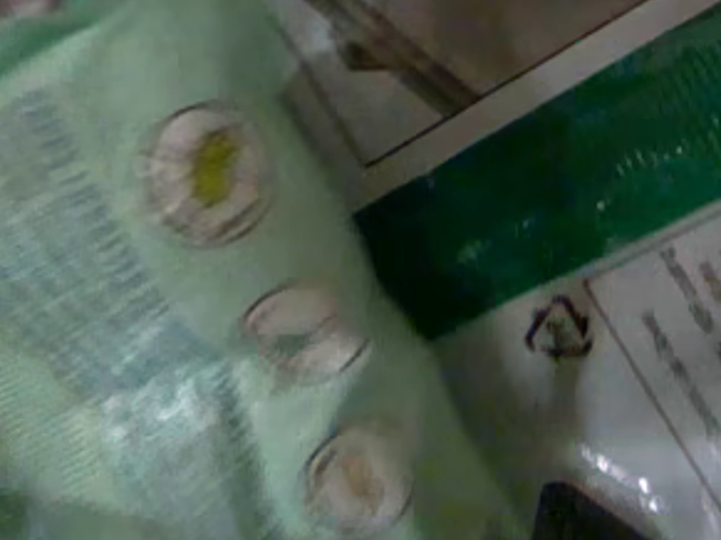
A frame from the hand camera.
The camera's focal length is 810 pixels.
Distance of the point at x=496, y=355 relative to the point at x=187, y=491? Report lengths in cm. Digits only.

4.3

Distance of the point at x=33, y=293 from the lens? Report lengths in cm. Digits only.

8.6

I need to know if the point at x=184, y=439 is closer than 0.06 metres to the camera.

Nope.

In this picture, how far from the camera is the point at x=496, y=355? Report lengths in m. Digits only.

0.108

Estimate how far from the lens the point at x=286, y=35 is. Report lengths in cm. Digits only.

10.3

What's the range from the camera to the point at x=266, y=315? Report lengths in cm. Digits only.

8.9

